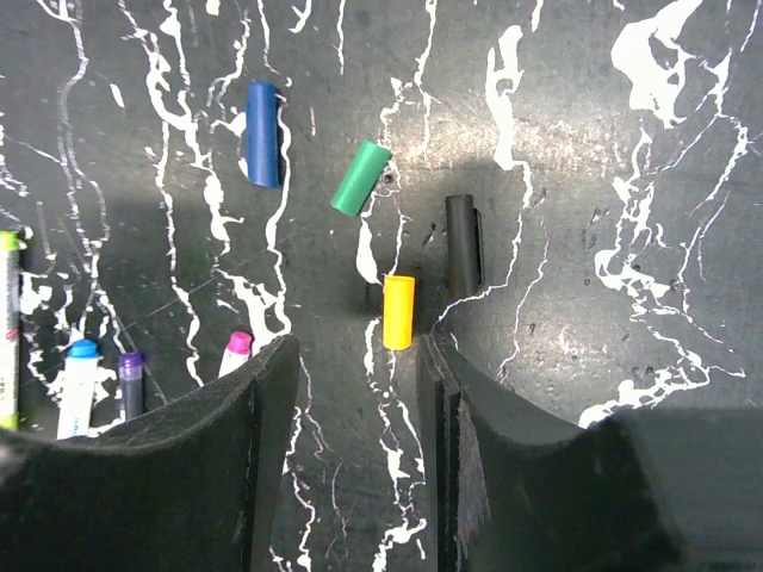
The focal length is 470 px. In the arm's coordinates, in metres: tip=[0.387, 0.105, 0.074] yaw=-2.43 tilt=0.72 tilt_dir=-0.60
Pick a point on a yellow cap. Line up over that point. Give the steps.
Yellow cap: at (398, 286)
Where the gripper would land: (385, 308)
Error right in the picture ≈ 0.006 m
Error up in the picture ≈ 0.010 m
Picture right, in the arm's axes = (cos(yaw), sin(yaw)) = (cos(-2.43), sin(-2.43)) = (-0.757, -0.653)
Picture up, in the arm's axes = (-sin(yaw), cos(yaw)) = (0.653, -0.757)
Move = error right × picture right + error up × picture up = 0.006 × (-0.757, -0.653) + 0.010 × (0.653, -0.757) = (0.002, -0.011) m
New position = tip + move = (0.387, 0.105) + (0.002, -0.011) = (0.389, 0.094) m
Distance to move = √(0.002² + (-0.011)²) = 0.011 m
Lined up already (within 0.02 m)? 0.011 < 0.02, so yes
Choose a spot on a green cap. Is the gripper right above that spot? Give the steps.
Green cap: at (372, 157)
Where the gripper would land: (385, 308)
Error right in the picture ≈ -0.005 m
Error up in the picture ≈ 0.061 m
Picture right, in the arm's axes = (cos(yaw), sin(yaw)) = (cos(-2.43), sin(-2.43)) = (-0.757, -0.653)
Picture up, in the arm's axes = (-sin(yaw), cos(yaw)) = (0.653, -0.757)
Move = error right × picture right + error up × picture up = -0.005 × (-0.757, -0.653) + 0.061 × (0.653, -0.757) = (0.044, -0.043) m
New position = tip + move = (0.387, 0.105) + (0.044, -0.043) = (0.431, 0.062) m
Distance to move = √(0.044² + (-0.043)²) = 0.062 m
Lined up (within 0.02 m)? 0.062 ≥ 0.02, so no
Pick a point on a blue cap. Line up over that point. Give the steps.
Blue cap: at (84, 348)
Where the gripper would land: (385, 308)
Error right in the picture ≈ -0.150 m
Error up in the picture ≈ -0.029 m
Picture right, in the arm's axes = (cos(yaw), sin(yaw)) = (cos(-2.43), sin(-2.43)) = (-0.757, -0.653)
Picture up, in the arm's axes = (-sin(yaw), cos(yaw)) = (0.653, -0.757)
Move = error right × picture right + error up × picture up = -0.150 × (-0.757, -0.653) + (-0.029) × (0.653, -0.757) = (0.095, 0.120) m
New position = tip + move = (0.387, 0.105) + (0.095, 0.120) = (0.482, 0.225) m
Distance to move = √(0.095² + 0.120²) = 0.153 m
Lined up already (within 0.02 m)? 0.153 ≥ 0.02, so no
